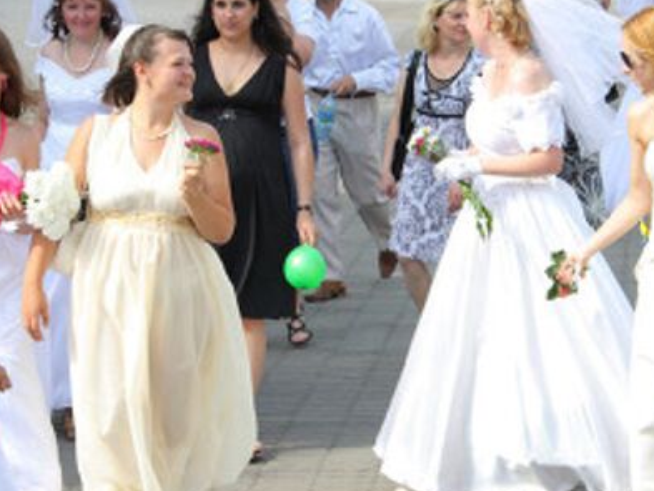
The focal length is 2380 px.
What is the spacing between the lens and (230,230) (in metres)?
7.23

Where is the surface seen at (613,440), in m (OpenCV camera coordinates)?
(0.95, 0.65, 7.86)

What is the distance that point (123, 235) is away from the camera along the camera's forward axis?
716 cm

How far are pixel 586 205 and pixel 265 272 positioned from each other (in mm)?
1576

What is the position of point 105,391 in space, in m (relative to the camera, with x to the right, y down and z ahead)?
(-0.66, 0.44, 7.10)

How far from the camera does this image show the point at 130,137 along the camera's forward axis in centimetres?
723

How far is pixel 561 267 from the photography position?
735 cm

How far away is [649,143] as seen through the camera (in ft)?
23.6

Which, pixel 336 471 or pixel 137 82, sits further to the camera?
pixel 336 471

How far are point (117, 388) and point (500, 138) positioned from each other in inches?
70.4

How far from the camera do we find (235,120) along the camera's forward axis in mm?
8896

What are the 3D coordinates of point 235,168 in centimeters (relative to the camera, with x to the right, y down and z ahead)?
(-34, -29, 891)

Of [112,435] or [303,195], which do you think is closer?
[112,435]

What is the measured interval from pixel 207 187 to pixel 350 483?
72.7 inches

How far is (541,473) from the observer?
26.0ft

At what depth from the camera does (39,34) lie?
32.2ft

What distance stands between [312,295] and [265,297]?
3.58 metres

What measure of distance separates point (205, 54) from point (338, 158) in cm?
345

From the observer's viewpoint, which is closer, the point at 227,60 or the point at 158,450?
the point at 158,450

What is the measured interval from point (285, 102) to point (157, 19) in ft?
71.4

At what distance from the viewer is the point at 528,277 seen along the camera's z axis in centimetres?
803
